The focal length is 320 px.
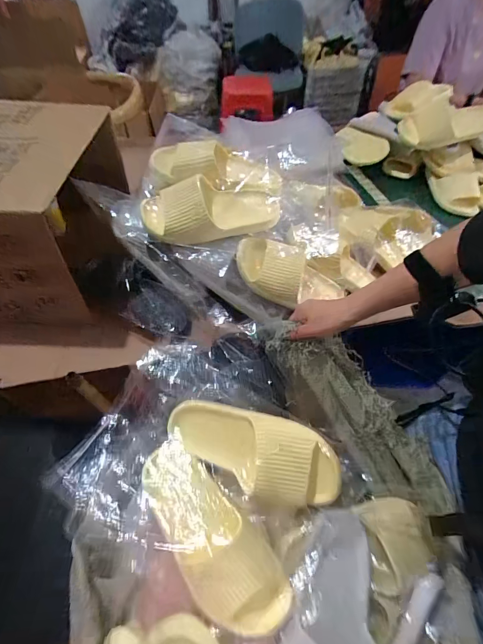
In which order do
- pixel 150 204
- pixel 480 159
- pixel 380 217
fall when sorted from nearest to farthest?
pixel 150 204
pixel 380 217
pixel 480 159

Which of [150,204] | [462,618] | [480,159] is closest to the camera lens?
[462,618]

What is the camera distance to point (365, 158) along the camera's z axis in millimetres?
1105

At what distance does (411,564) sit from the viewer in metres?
0.420

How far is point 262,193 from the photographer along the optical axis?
0.630 meters

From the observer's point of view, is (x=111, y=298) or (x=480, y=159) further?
(x=480, y=159)

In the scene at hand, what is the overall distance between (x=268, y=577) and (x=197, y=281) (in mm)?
482

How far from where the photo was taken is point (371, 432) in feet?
1.599

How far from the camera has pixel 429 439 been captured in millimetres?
492

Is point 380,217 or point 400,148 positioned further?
point 400,148

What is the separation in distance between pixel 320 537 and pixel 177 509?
0.669ft

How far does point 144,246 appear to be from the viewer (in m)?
0.618

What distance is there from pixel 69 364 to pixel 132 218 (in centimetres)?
29.6

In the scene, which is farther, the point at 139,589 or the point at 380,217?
the point at 380,217

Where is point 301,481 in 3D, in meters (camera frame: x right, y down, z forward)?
(0.079, 0.215, 0.410)

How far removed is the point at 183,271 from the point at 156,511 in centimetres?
40.7

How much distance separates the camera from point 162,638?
0.347 metres

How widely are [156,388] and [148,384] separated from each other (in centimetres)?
1.6

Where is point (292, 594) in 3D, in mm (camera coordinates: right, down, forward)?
(63, 339, 368)

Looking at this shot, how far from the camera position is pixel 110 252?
642 millimetres

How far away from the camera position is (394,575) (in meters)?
0.410

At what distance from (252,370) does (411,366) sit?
33.0cm

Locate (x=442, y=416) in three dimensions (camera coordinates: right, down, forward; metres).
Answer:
(0.322, 0.154, 0.503)
